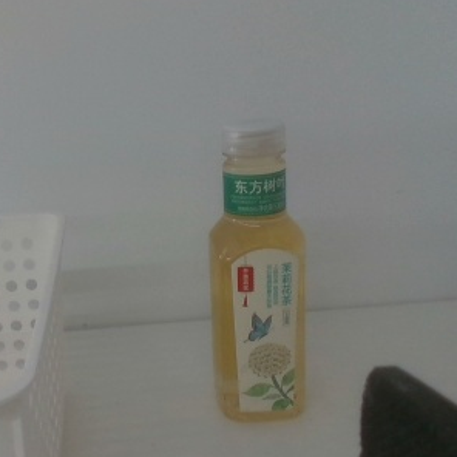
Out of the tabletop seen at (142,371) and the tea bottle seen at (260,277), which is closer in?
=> the tea bottle
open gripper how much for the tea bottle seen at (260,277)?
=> ~0.060 m
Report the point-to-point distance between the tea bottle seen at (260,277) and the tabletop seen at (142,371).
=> ~0.181 m
